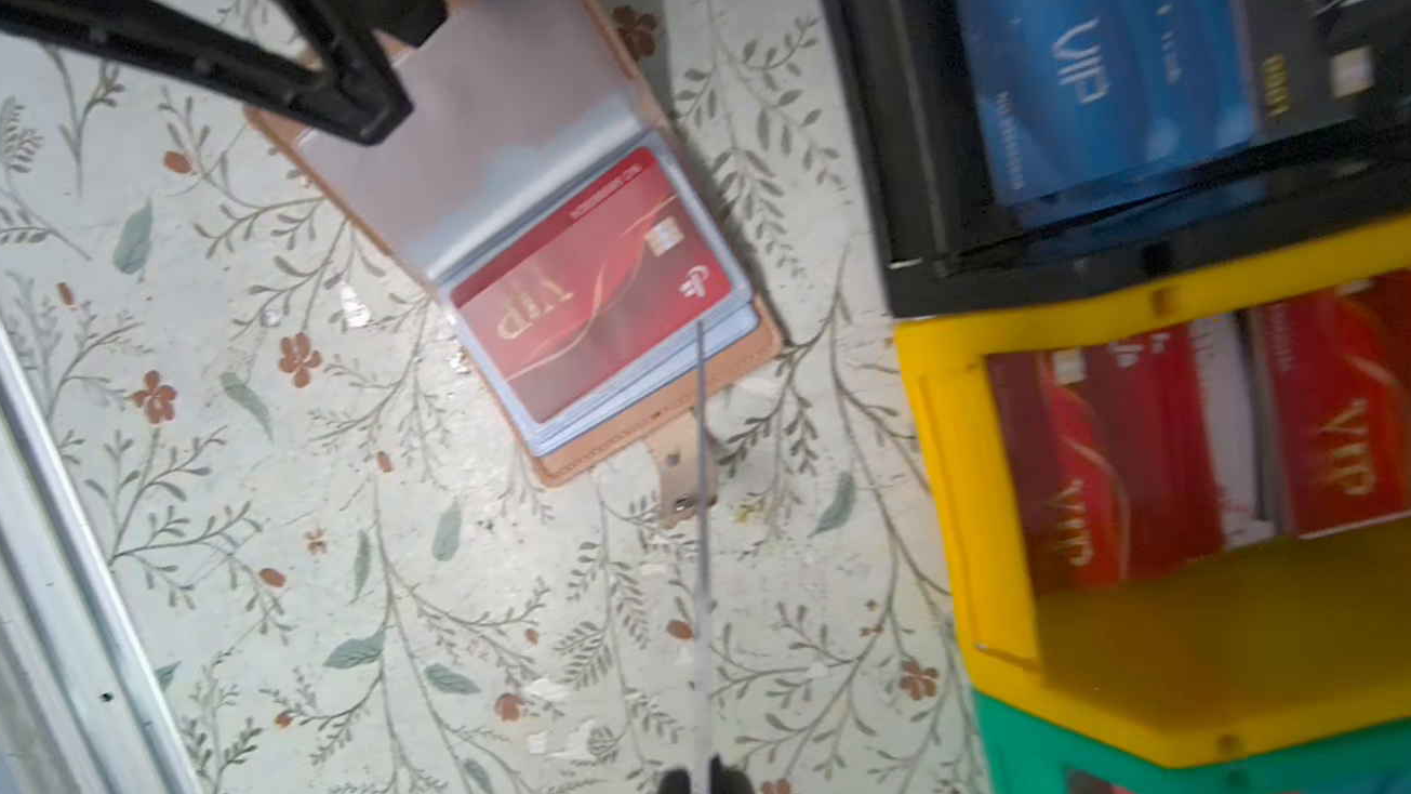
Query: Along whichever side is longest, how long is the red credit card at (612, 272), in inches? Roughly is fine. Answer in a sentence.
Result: That's around 3 inches.
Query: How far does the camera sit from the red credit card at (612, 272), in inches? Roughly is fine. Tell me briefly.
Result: Maybe 10 inches.
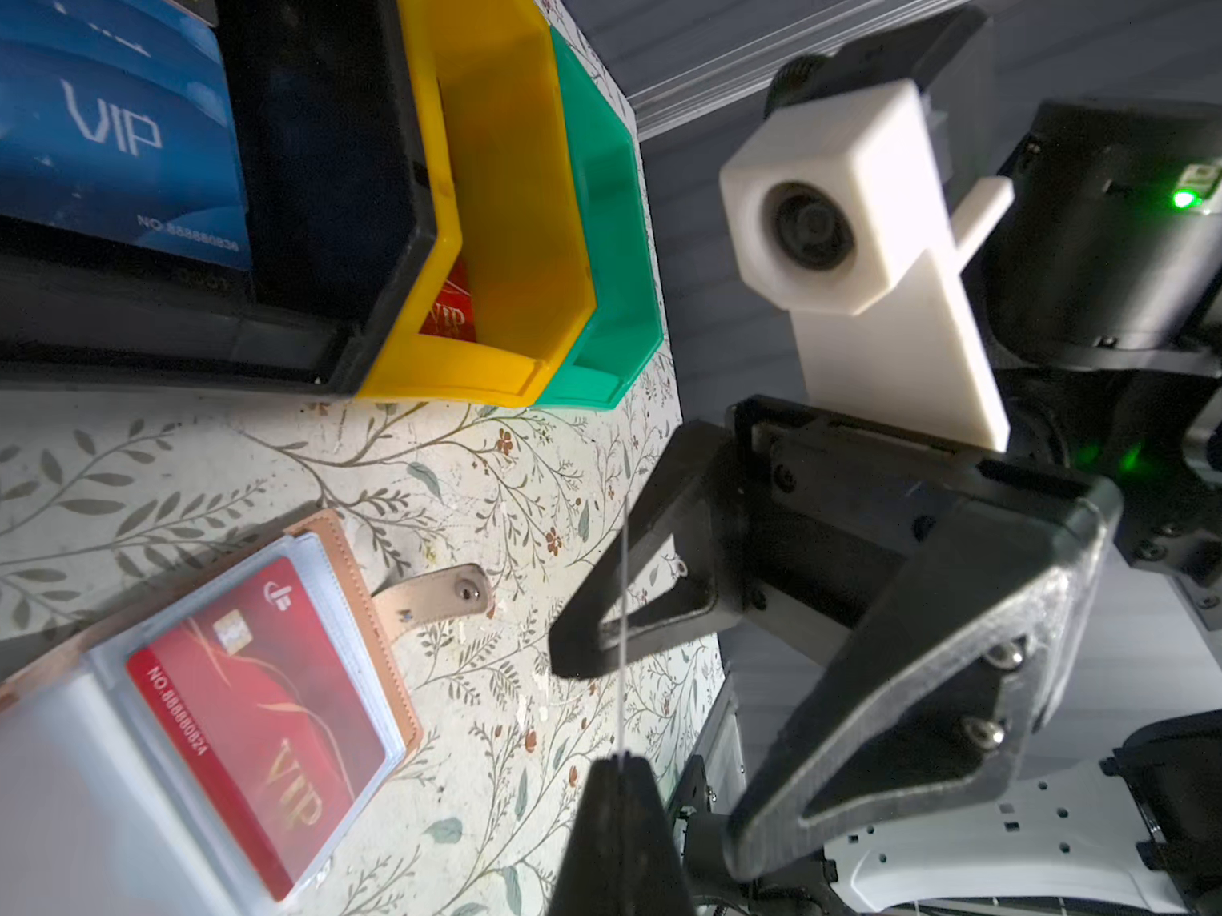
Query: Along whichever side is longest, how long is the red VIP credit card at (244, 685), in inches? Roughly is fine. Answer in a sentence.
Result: That's around 3 inches.
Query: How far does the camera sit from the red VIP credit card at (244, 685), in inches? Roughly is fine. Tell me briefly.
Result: Maybe 6 inches.
